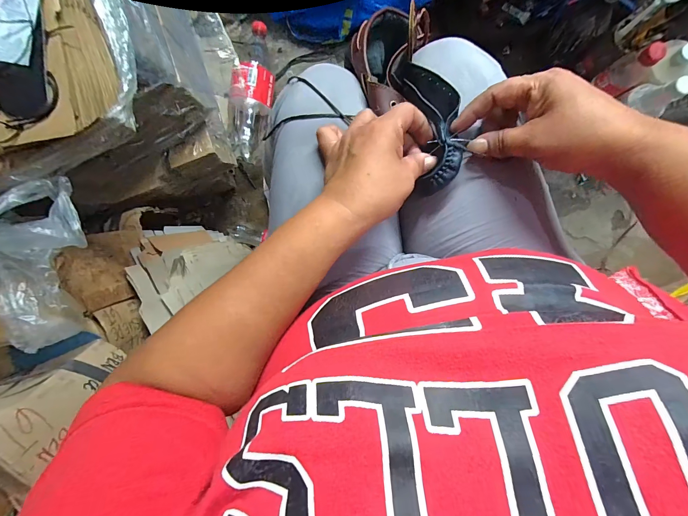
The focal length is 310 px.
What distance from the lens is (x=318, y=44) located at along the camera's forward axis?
709 mm

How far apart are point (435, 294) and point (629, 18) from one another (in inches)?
28.10

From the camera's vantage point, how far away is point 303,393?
0.471ft

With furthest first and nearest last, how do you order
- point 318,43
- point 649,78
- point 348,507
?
point 318,43
point 649,78
point 348,507

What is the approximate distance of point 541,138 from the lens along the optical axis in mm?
237

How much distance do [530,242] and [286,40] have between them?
72.7cm

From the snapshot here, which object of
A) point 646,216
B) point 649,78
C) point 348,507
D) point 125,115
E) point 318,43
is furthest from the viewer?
point 318,43

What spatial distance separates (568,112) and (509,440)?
223 mm

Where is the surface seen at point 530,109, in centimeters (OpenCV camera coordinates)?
(14.7, -11.7, 24.7)

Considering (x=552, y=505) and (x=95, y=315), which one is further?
(x=95, y=315)

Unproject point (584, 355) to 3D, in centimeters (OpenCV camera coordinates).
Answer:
(10.0, 4.1, 13.1)

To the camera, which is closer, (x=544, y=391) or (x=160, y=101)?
(x=544, y=391)

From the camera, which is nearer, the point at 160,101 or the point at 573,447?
the point at 573,447

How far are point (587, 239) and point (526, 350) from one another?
715 mm

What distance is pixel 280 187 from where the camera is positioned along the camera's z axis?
0.330 metres

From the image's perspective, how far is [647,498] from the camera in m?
0.102

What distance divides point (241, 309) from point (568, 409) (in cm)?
18.8

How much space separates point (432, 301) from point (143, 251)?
0.521 metres

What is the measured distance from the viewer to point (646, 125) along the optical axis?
21.1cm

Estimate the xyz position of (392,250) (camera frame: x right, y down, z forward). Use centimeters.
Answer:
(5.2, -0.8, 33.6)

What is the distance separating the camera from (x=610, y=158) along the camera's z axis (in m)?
0.220

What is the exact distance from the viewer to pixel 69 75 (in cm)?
31.1

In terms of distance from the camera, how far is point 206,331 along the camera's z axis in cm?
21.1
